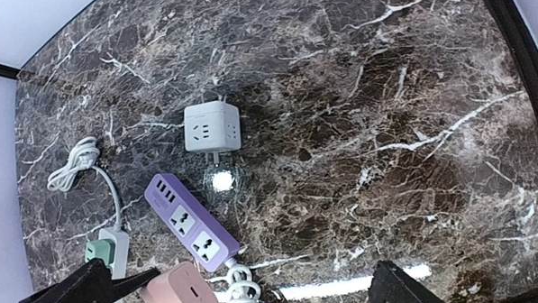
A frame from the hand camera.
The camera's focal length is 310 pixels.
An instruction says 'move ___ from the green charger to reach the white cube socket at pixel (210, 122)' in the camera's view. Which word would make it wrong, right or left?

left

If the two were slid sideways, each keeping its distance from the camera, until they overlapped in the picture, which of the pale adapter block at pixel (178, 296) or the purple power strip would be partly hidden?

the purple power strip

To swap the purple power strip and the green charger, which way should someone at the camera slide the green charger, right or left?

right

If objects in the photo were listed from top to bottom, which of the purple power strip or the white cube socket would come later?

the purple power strip

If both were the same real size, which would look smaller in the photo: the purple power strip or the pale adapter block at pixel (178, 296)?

the purple power strip

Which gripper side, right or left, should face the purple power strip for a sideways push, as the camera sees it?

left

